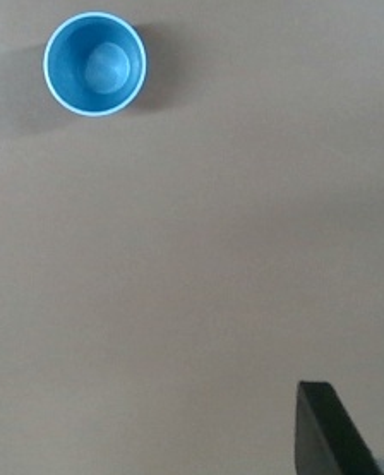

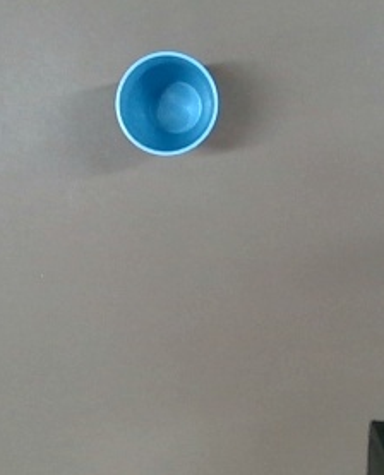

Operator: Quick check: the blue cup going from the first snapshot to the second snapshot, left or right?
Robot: right
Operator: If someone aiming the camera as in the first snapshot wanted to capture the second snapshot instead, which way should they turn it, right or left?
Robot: left
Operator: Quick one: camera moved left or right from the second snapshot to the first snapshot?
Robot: right
